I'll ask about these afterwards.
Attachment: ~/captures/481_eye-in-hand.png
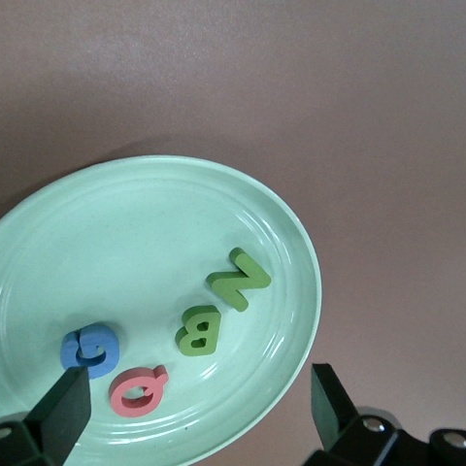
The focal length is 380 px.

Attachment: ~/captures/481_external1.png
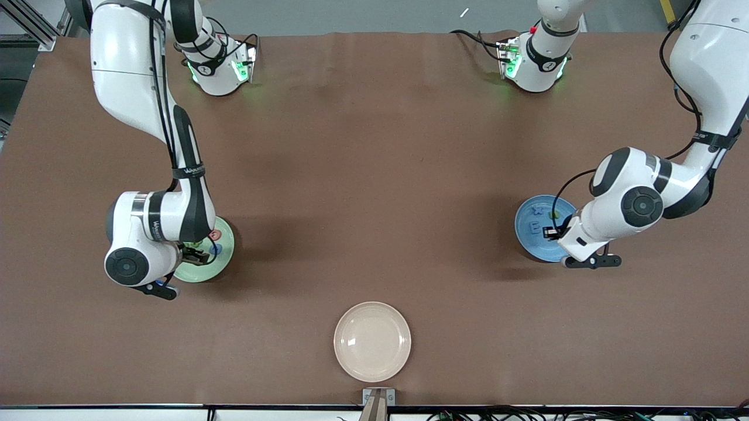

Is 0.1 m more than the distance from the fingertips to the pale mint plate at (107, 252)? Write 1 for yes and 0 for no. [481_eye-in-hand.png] 1
